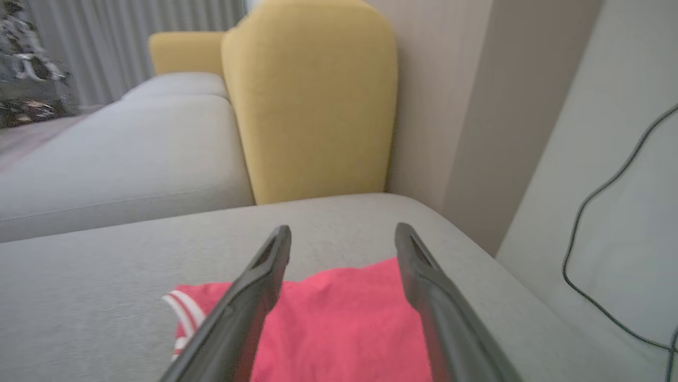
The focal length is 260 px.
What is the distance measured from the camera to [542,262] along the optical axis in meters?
0.56

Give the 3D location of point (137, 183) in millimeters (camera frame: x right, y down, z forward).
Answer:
(-404, -57, 512)

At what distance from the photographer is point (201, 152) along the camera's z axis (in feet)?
2.13

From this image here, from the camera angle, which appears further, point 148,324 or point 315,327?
point 148,324

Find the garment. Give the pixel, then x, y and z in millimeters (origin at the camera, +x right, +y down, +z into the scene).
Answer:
(339, 329), at (0, 85, 190)

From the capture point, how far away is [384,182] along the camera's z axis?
2.081ft

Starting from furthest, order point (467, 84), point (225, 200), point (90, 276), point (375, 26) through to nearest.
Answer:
1. point (225, 200)
2. point (375, 26)
3. point (467, 84)
4. point (90, 276)

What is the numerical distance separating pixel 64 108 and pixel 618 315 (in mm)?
3810

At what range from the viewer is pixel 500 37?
1.204ft

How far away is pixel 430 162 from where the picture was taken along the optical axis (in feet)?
1.66

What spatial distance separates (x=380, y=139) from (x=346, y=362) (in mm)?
468

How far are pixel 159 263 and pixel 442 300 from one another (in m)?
0.31

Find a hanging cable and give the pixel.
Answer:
(579,213)

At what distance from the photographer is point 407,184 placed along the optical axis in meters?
0.58

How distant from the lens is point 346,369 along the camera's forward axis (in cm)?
16.8

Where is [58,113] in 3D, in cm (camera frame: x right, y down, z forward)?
(-263.3, -92.8, 230.1)

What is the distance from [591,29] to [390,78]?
345 mm

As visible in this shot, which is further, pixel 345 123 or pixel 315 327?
pixel 345 123

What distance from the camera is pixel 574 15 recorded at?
15.32 inches
